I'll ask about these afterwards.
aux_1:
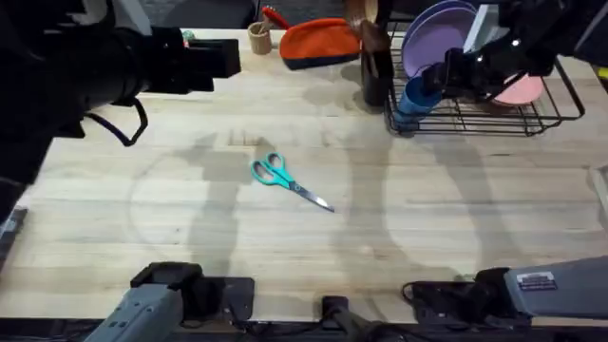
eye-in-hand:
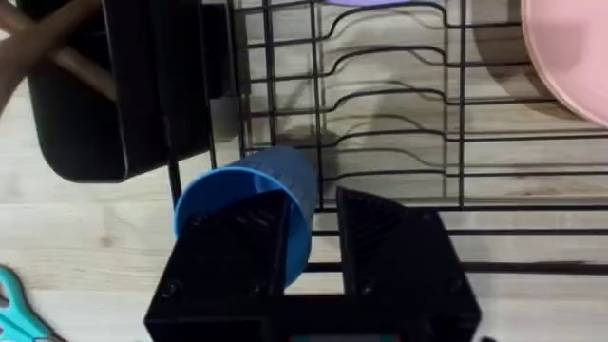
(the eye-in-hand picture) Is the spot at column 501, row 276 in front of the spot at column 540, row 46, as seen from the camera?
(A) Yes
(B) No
B
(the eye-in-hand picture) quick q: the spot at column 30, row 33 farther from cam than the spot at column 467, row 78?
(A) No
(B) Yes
A
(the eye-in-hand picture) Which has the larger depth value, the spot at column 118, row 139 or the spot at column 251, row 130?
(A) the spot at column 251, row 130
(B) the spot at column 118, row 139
A
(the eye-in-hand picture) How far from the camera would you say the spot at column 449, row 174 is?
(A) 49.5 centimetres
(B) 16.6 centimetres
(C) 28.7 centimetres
C
